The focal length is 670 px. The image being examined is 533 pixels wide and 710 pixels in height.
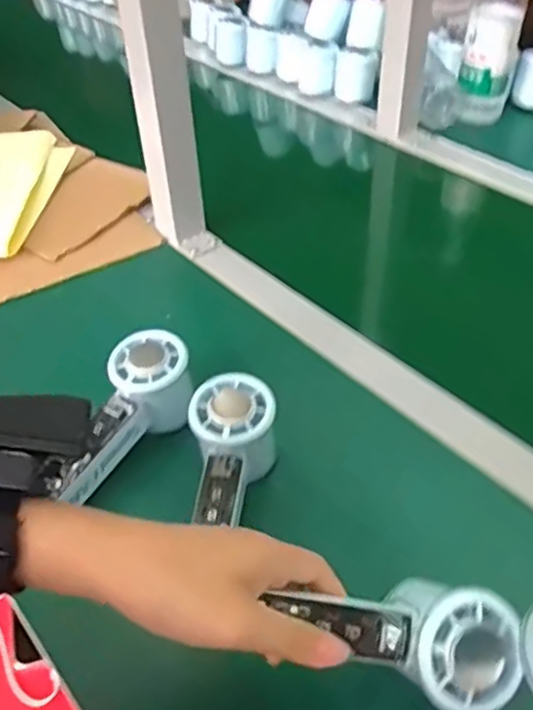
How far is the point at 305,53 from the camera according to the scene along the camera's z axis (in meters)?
0.939

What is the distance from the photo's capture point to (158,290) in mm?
695

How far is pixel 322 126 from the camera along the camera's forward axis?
1000 mm

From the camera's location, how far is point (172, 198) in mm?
663

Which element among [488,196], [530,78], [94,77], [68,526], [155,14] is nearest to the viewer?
[68,526]

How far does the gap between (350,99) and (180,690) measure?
79.0 cm

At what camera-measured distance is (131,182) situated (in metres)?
0.840

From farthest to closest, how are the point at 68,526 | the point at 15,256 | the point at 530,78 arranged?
1. the point at 530,78
2. the point at 15,256
3. the point at 68,526

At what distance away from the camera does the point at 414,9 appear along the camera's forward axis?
75.3 centimetres

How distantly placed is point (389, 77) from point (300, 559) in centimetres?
65.7

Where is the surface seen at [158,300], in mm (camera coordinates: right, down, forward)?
(-113, -56, 695)

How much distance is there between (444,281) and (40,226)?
2.029 feet

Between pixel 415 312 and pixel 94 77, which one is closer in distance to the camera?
pixel 415 312

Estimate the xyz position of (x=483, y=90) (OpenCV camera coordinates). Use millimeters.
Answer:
(270, -328, 843)

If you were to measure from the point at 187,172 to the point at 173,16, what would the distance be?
13.7cm

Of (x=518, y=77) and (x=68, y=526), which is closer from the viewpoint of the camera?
(x=68, y=526)

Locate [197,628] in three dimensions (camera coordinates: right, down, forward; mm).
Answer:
(-29, 117, 281)

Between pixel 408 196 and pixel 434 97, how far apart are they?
0.131 m

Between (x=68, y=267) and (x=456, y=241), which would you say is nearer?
(x=68, y=267)

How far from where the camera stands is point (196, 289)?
2.266 ft

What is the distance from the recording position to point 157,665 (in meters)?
0.379

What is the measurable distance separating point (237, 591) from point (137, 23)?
477 mm

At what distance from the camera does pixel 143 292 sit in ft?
2.274
